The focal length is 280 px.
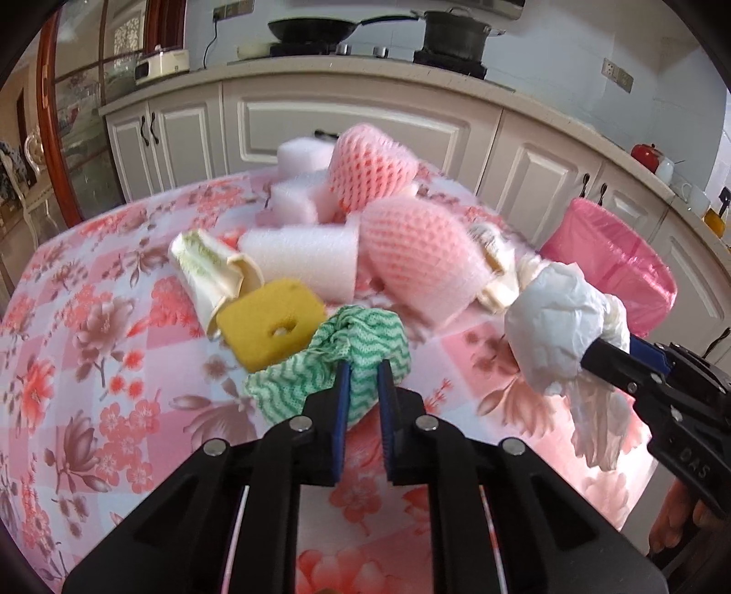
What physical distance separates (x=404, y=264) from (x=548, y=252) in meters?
0.304

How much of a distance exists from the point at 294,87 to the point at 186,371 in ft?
2.256

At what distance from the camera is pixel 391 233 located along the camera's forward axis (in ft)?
0.680

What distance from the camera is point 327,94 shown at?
0.542 m

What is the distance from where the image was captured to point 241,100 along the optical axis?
0.579 m

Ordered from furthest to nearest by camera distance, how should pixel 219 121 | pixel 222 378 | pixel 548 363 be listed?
pixel 219 121 → pixel 222 378 → pixel 548 363

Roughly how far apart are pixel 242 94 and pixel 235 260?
2.290 ft

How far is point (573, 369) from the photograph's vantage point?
10.1cm

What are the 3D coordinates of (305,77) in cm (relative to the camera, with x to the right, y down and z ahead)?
(-14.1, -53.7, 51.1)

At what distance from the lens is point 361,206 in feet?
0.809

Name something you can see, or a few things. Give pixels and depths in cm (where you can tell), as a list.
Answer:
- green cloth (361, 347): 13.1 cm
- worktop (92, 347)

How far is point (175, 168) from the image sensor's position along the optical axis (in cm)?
78.9

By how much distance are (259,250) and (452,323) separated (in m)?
0.164

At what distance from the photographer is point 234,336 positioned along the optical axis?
159 millimetres

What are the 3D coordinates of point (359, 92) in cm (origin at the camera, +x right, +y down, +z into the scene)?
(-1.0, -48.1, 52.4)

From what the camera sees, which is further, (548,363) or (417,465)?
(548,363)

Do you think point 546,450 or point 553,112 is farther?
point 553,112

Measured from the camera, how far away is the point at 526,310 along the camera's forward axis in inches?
4.56
